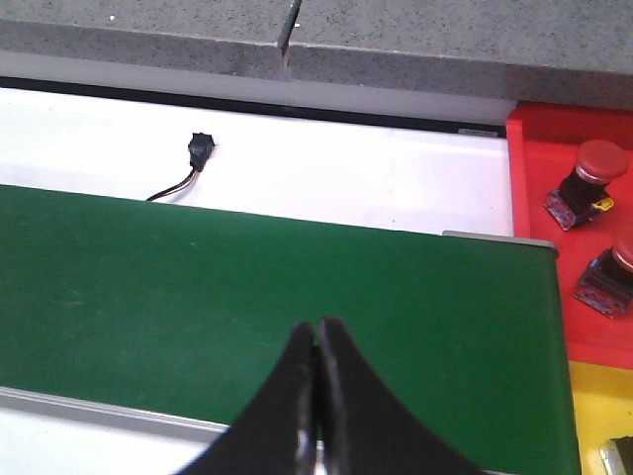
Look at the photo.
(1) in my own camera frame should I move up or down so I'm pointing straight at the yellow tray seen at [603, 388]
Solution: Down.
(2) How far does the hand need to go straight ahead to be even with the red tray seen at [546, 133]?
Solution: 37.5 cm.
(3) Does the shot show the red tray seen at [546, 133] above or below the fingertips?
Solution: Above.
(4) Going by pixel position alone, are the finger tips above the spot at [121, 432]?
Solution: Yes.
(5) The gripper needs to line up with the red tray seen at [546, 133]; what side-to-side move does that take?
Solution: Right: 21.7 cm.
